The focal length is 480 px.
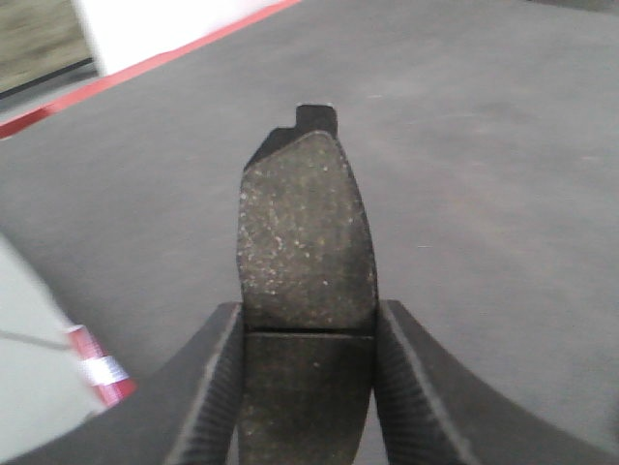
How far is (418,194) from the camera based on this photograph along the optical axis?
0.509 m

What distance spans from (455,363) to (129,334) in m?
0.385

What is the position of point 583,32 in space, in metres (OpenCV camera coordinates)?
(0.431, -0.286, 0.763)

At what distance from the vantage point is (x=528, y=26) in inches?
31.54

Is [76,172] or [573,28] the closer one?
[76,172]

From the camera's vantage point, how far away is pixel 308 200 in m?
0.120

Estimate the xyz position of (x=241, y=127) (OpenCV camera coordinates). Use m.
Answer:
(-0.091, -0.118, 0.651)

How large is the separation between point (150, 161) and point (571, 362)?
0.501m

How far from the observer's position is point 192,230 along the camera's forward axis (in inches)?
19.96

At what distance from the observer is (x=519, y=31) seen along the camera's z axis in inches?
31.14

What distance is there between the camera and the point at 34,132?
2.302 ft

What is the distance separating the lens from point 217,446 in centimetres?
8.7

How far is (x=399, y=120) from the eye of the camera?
0.622 m

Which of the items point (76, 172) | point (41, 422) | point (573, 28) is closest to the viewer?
point (76, 172)

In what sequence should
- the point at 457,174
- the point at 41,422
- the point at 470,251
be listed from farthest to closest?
the point at 41,422, the point at 457,174, the point at 470,251

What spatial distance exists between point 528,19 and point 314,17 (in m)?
0.380

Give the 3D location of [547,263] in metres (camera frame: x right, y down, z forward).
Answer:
(0.207, 0.042, 0.422)

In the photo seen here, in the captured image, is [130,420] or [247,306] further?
[247,306]

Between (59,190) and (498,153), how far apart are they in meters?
0.518

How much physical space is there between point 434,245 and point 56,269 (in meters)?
0.374

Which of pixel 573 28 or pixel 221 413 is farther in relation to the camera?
pixel 573 28

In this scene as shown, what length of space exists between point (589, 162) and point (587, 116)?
0.311ft

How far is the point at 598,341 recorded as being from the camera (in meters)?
0.362
